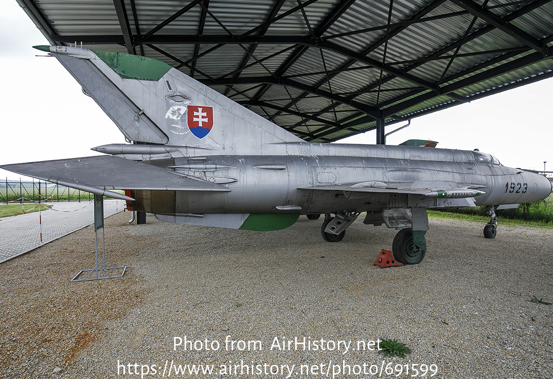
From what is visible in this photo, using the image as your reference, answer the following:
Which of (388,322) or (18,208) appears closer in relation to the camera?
(388,322)

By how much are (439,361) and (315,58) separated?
1104cm

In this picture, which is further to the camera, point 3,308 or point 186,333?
point 3,308

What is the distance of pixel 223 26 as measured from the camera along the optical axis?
771 centimetres

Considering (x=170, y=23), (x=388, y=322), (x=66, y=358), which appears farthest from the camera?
(x=170, y=23)

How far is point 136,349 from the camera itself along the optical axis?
2779 mm

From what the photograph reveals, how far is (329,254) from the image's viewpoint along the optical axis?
656cm

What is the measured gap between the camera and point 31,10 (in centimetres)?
646

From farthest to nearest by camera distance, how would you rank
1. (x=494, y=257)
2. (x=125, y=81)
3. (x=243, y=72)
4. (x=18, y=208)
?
(x=18, y=208) > (x=243, y=72) > (x=494, y=257) > (x=125, y=81)

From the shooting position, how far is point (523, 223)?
12.0 m

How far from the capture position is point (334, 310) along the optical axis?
3.64 m

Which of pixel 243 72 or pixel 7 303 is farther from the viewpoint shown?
pixel 243 72

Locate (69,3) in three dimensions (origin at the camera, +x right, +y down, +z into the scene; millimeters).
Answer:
(-5060, -4542, 6477)

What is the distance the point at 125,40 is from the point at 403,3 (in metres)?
7.83

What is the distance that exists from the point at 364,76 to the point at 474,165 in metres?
6.69

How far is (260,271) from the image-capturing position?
210 inches

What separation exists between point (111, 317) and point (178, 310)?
80cm

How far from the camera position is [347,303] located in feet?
12.6

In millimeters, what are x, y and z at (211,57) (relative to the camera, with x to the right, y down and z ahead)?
(-2560, -5238, 10559)

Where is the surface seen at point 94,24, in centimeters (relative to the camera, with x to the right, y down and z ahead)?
(-506, -461, 741)

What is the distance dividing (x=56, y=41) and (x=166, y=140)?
6.01 meters

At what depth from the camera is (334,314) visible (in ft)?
11.5

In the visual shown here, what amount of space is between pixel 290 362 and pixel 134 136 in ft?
14.8
